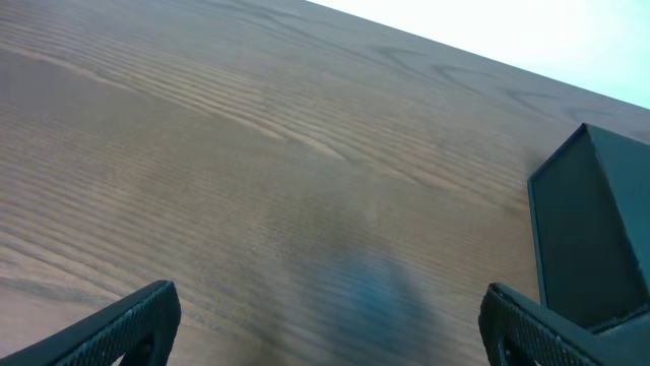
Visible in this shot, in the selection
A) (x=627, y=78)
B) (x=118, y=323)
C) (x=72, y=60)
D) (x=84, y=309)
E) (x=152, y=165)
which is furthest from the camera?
(x=627, y=78)

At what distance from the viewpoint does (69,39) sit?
14.08 inches

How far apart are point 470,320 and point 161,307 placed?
21.8cm

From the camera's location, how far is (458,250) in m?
0.276

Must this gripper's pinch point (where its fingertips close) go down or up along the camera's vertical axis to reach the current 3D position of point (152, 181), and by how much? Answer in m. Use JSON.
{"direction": "up", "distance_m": 0.036}

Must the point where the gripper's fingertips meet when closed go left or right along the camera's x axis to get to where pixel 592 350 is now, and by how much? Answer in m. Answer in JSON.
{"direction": "right", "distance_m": 0.049}

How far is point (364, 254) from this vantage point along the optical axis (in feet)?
0.834

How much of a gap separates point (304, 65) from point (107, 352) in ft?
1.293

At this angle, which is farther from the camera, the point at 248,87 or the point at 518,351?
the point at 248,87

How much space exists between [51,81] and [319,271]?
1.017 ft

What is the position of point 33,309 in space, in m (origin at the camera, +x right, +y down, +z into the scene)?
(-0.169, 0.072, 0.188)

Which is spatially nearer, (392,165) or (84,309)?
(84,309)

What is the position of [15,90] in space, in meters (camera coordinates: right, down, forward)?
(-0.280, -0.083, 0.293)

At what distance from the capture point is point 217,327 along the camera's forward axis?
0.658ft

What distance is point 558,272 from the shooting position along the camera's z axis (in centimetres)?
25.8

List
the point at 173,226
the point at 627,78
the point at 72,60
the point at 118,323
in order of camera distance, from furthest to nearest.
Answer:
the point at 627,78, the point at 72,60, the point at 173,226, the point at 118,323

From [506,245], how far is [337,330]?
17.4cm

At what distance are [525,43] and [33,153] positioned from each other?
0.650 meters

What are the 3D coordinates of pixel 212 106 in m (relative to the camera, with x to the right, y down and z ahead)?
(-0.116, -0.078, 0.331)

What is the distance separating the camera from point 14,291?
19.1cm

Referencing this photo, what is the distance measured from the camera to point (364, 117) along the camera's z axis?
370 mm

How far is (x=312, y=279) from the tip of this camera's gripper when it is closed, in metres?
0.143

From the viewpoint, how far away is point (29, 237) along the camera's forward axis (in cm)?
21.3

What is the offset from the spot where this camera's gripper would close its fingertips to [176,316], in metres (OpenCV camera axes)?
(-0.045, 0.007, 0.005)

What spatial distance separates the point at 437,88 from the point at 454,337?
32.6cm

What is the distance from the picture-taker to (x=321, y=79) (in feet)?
1.322

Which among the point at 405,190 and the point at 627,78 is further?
the point at 627,78
